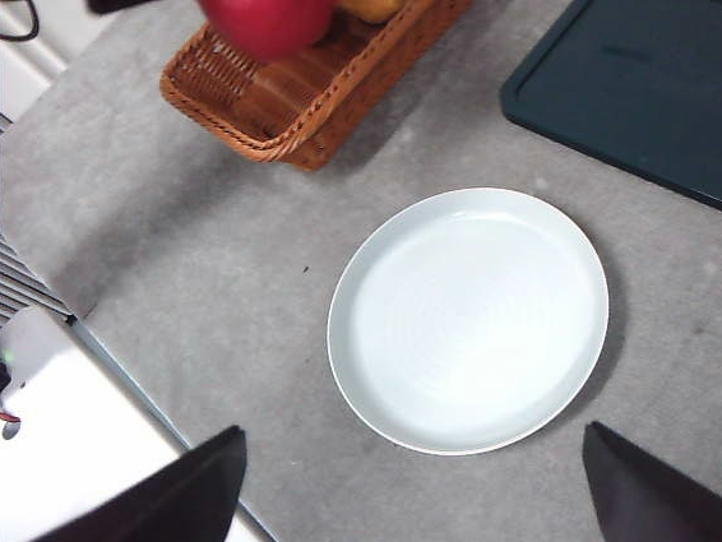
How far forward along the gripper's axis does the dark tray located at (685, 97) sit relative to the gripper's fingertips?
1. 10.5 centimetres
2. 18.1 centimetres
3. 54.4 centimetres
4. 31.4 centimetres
4.
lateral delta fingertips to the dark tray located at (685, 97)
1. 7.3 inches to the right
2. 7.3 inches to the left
1.
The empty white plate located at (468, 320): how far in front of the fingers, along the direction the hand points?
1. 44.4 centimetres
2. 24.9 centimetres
2.
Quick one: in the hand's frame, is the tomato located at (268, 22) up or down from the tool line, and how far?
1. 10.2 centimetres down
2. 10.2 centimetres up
2.
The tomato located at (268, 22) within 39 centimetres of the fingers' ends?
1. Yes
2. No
1.
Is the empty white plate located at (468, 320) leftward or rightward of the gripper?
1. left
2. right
2.
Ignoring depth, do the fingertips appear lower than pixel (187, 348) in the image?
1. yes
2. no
1.
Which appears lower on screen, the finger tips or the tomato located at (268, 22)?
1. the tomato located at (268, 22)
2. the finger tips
2.
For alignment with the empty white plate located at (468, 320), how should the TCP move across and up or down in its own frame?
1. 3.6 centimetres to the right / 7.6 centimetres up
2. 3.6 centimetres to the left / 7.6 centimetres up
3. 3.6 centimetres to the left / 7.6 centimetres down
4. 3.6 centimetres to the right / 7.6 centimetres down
4.
